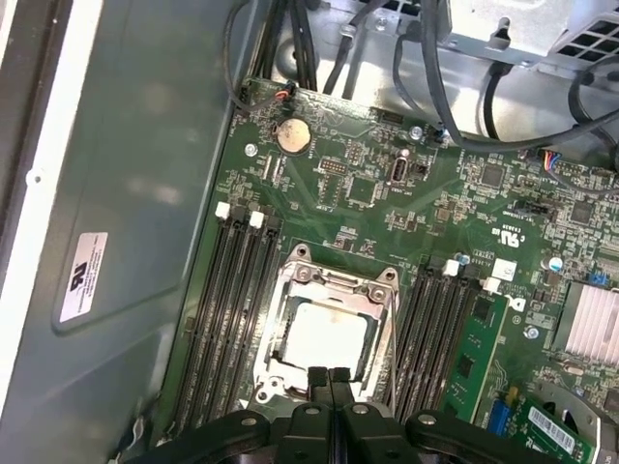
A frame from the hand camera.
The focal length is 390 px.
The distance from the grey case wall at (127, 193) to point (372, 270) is 14.6 centimeters.
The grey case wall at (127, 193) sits 14.3 centimeters from the camera.
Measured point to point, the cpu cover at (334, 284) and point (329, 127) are 9.6 centimeters apart.
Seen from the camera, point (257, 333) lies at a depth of 23.7 centimeters.
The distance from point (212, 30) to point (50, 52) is 10.7 centimeters.
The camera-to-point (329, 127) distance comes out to 23.4 centimeters.
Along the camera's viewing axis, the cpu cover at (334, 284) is 23.1 centimeters out.
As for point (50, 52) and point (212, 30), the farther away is point (212, 30).
